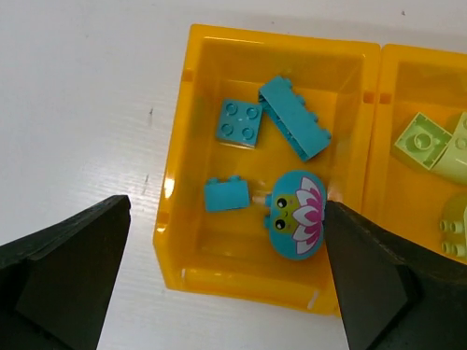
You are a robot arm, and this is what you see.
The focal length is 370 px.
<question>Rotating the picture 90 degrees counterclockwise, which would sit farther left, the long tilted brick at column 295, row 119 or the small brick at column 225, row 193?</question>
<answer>the long tilted brick</answer>
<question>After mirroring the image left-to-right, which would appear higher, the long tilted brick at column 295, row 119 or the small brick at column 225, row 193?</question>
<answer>the long tilted brick</answer>
